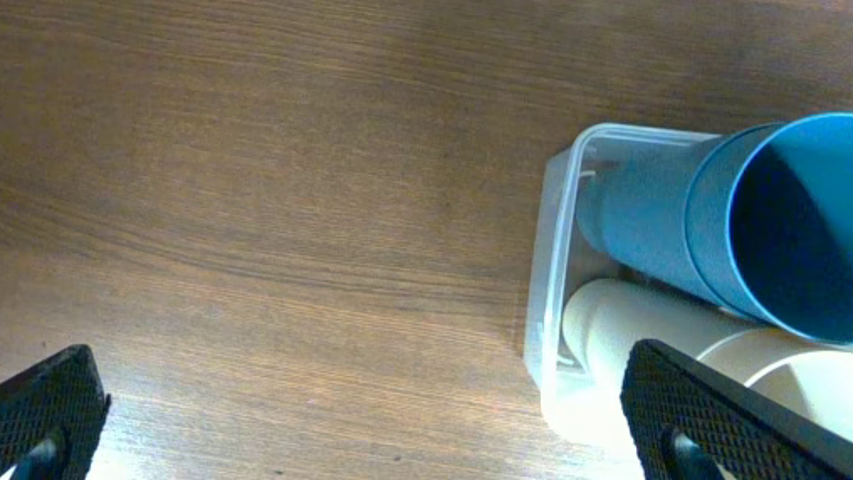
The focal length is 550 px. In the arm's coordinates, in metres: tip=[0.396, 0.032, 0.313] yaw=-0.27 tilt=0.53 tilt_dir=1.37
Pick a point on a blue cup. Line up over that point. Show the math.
Blue cup: at (768, 230)
Spot straight below the gripper: (384, 255)
Offset right in the image ≈ 0.197 m
Offset up in the image ≈ 0.023 m
Image right, in the arm's axes = (cos(yaw), sin(yaw)) = (cos(-0.27), sin(-0.27)) = (0.964, -0.267)
Image up, in the arm's axes = (-sin(yaw), cos(yaw)) = (0.267, 0.964)
Move = offset right × image right + offset up × image up = 0.197 × (0.964, -0.267) + 0.023 × (0.267, 0.964) = (0.196, -0.030) m
Goal = tip + move = (0.396, 0.032) + (0.196, -0.030) = (0.592, 0.002) m
Distance to move = √(0.196² + (-0.030)²) = 0.198 m
Lined up to begin with (within 0.02 m)? 0.198 ≥ 0.02, so no
